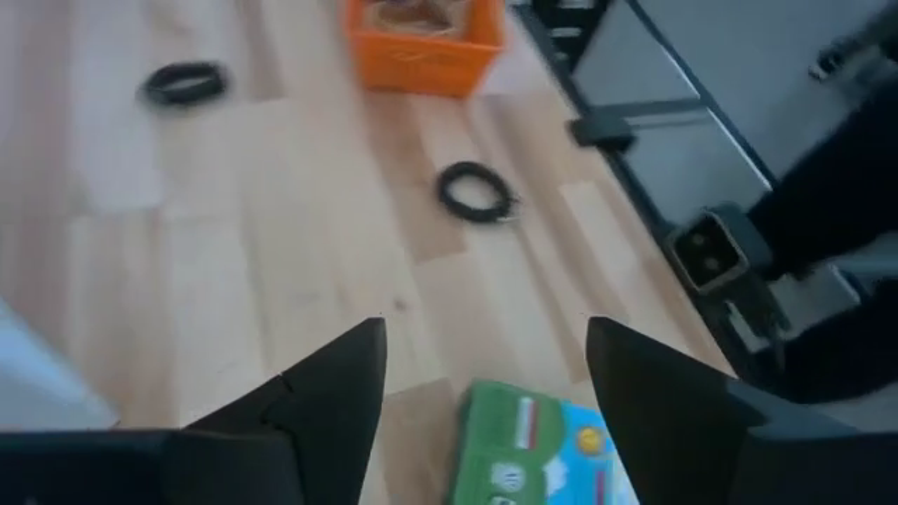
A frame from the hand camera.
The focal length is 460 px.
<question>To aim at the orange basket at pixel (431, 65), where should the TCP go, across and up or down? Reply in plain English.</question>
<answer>Translate 2.6 centimetres left and 7.4 centimetres up.</answer>
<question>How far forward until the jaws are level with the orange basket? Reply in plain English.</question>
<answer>The orange basket is 26.5 centimetres ahead.</answer>
